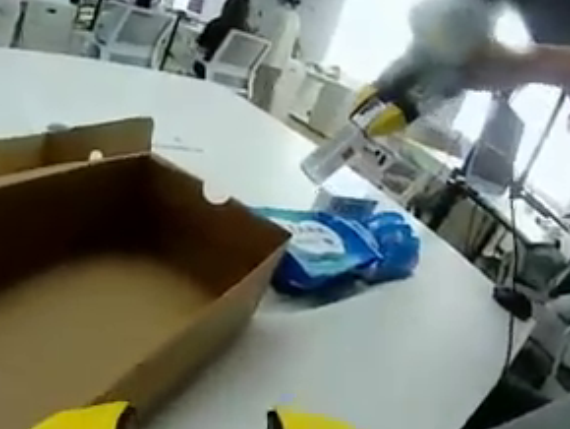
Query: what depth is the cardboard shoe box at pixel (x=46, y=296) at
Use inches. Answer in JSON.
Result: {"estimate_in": 10.5}
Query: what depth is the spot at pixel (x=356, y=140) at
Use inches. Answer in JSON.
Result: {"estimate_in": 18.1}
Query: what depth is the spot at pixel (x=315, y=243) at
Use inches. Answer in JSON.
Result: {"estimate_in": 18.0}
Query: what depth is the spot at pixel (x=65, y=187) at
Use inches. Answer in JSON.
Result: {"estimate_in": 11.1}
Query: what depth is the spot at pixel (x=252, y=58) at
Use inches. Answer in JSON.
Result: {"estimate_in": 116.8}
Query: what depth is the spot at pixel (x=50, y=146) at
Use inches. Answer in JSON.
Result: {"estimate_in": 16.1}
